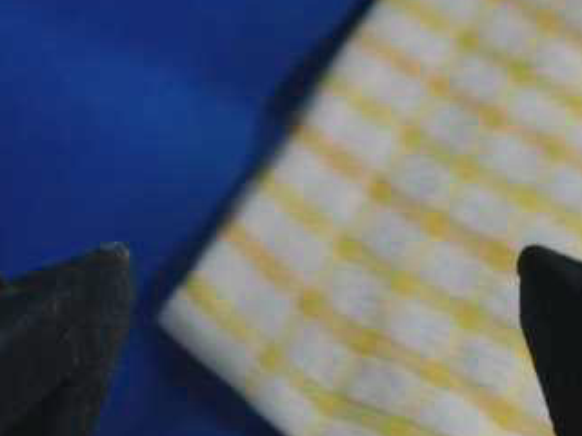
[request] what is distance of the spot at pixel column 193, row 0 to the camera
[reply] 253 millimetres.
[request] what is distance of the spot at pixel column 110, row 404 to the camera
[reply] 217 millimetres.
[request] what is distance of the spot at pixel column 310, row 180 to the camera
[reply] 229 millimetres.
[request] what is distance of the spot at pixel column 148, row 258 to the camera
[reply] 227 millimetres.
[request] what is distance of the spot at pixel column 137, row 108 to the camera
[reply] 241 millimetres.
